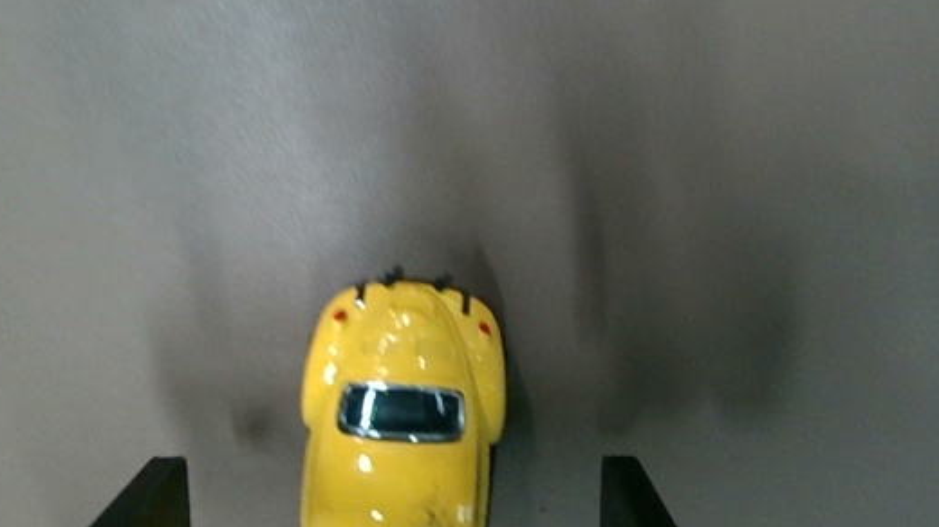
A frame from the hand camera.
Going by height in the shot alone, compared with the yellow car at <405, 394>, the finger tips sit lower.
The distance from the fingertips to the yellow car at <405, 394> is 39mm.
